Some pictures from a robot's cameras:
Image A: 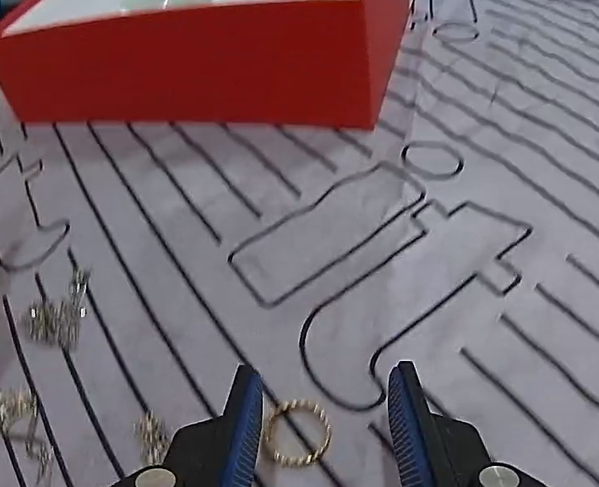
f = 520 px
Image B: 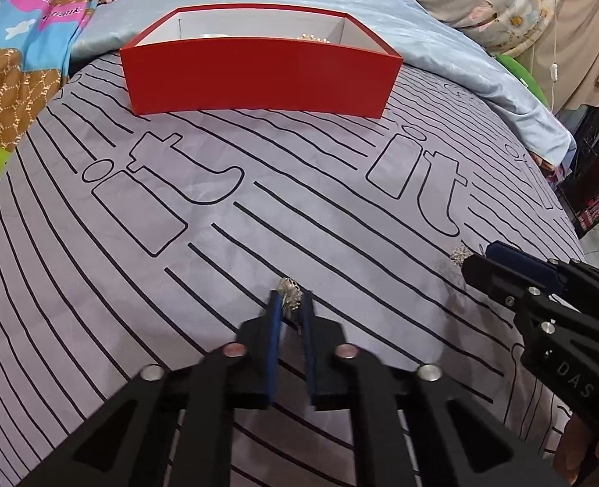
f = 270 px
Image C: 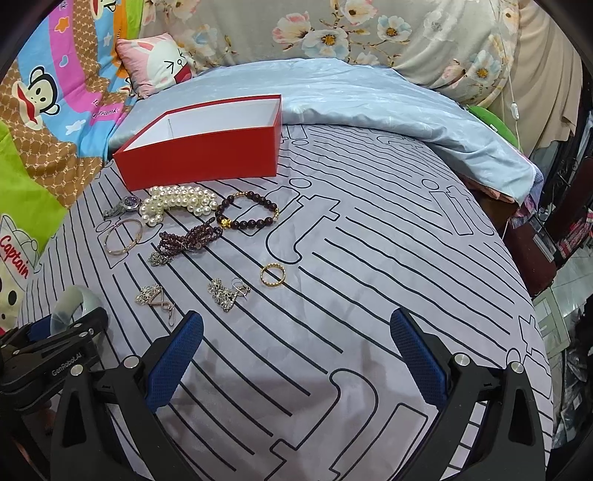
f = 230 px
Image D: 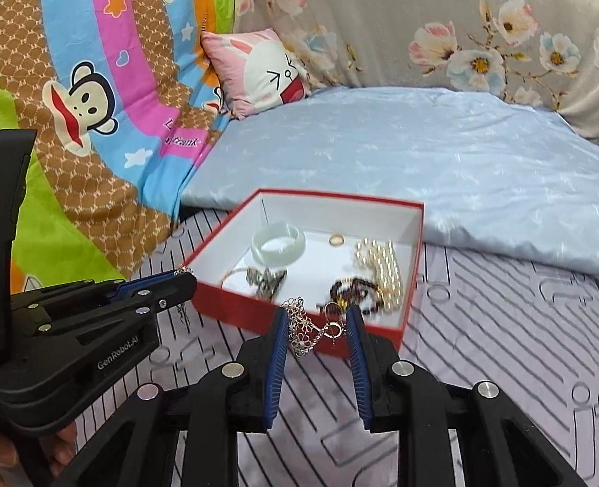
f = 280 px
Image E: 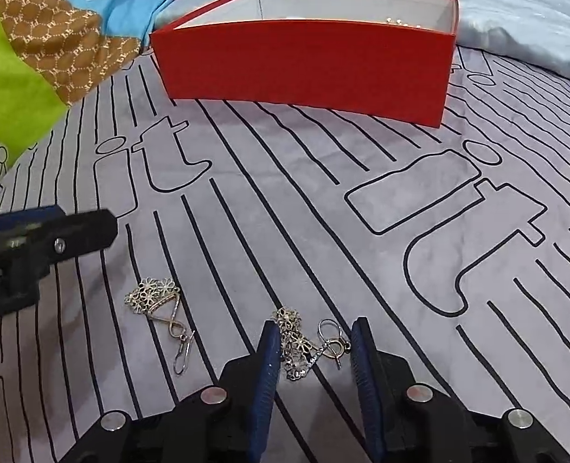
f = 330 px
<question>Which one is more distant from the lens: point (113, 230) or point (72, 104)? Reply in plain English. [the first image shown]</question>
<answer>Of the two, point (113, 230) and point (72, 104), the farther is point (72, 104).</answer>
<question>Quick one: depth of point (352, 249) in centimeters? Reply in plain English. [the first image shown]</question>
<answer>The distance between the lens and point (352, 249) is 19 centimetres.</answer>
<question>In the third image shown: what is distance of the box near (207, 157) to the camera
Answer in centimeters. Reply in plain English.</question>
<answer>The camera is separated from the box near (207, 157) by 24 centimetres.</answer>
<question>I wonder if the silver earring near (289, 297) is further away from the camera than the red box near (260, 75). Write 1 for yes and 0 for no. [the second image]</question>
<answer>0</answer>
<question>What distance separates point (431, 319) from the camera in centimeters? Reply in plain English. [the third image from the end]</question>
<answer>The camera sees point (431, 319) at a depth of 15 centimetres.</answer>
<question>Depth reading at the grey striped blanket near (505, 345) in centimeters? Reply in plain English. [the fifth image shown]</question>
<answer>The z-distance from the camera to the grey striped blanket near (505, 345) is 11 centimetres.</answer>
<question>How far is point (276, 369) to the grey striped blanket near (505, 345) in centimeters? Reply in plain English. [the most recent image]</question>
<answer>The actual distance between point (276, 369) and the grey striped blanket near (505, 345) is close to 9 centimetres.</answer>
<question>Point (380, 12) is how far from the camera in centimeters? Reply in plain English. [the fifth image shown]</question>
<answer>The photo places point (380, 12) at a depth of 29 centimetres.</answer>
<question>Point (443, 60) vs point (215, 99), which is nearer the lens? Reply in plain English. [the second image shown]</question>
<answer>Point (443, 60) and point (215, 99) differ in depth, and the closer of them is point (215, 99).</answer>
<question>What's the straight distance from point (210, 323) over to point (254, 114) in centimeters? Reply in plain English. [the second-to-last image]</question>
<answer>The distance from point (210, 323) to point (254, 114) is 78 centimetres.</answer>
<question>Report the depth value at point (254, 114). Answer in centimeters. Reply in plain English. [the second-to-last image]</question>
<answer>Along the camera's viewing axis, point (254, 114) is 87 centimetres out.</answer>
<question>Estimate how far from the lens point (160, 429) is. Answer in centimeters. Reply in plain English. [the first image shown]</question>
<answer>Judging by eye, point (160, 429) is 16 centimetres from the camera.</answer>
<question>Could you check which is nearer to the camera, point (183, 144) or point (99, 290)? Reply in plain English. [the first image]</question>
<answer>Between point (99, 290) and point (183, 144), the nearer to the camera turns out to be point (99, 290).</answer>
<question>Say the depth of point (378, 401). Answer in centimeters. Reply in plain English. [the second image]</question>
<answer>From where the picture was taken, point (378, 401) is about 6 centimetres away.</answer>
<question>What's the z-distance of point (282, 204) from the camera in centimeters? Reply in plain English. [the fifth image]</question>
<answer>The camera sees point (282, 204) at a depth of 17 centimetres.</answer>
